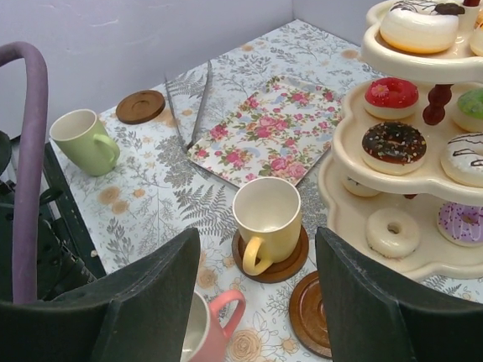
### Looking at a transparency of this image from its reverse side, is the pale donut at (392,231) to the right or left?
left

### Would a gripper nudging the pale donut at (392,231) straight to the image's vertical midline push it right or left?
left

